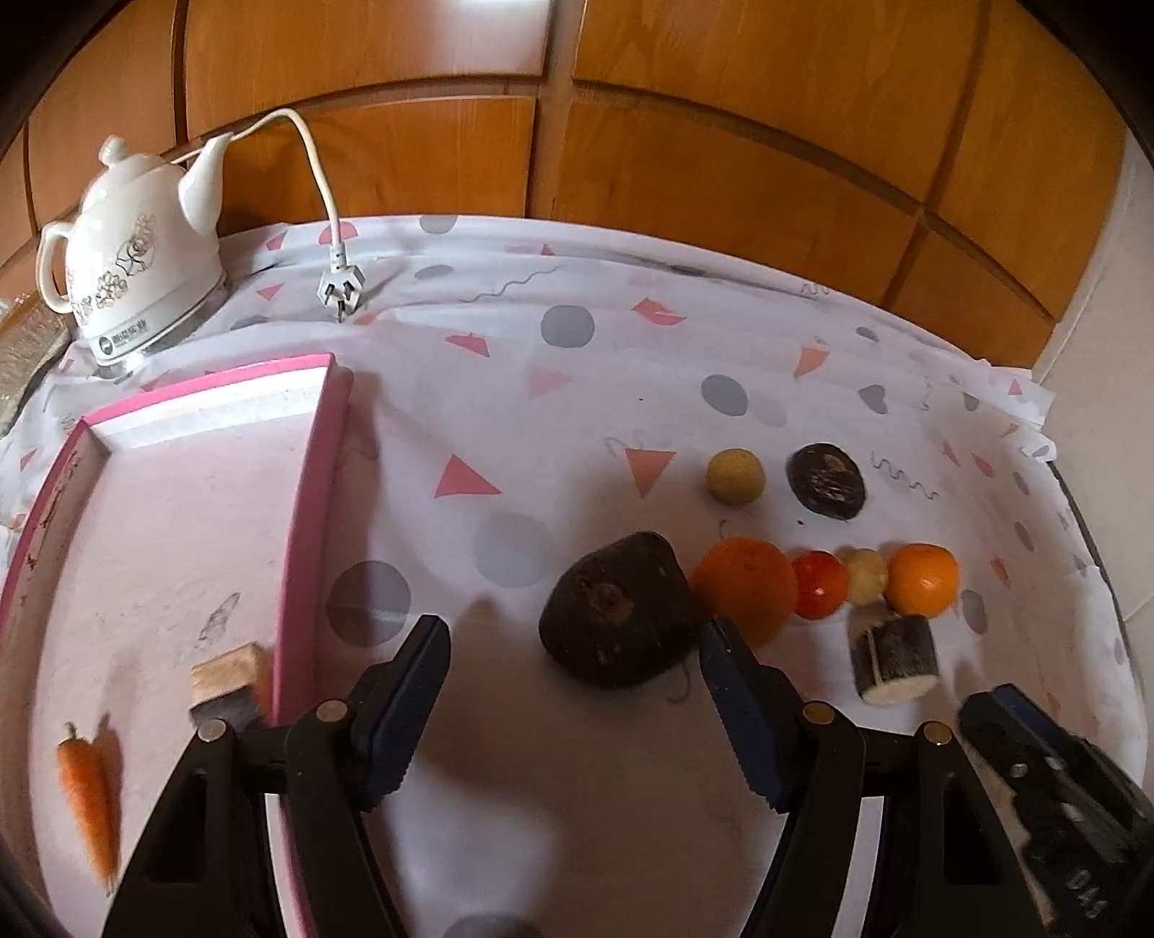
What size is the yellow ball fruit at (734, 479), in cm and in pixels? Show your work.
Real size ≈ 2.6 cm
Edges: (730, 505), (741, 448)
Size in the image = √((741 - 730)² + (505 - 448)²) = 58 px
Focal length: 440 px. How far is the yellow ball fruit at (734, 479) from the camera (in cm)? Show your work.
Distance = focal length · real size / size in the image = 440 · 2.6 / 58 = 19.7 cm
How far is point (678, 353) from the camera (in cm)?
24.8
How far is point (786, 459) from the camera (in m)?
0.22
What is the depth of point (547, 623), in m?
0.13
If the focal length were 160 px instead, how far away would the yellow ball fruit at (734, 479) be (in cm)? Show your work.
Distance = focal length · real size / size in the image = 160 · 2.6 / 58 = 7.2 cm
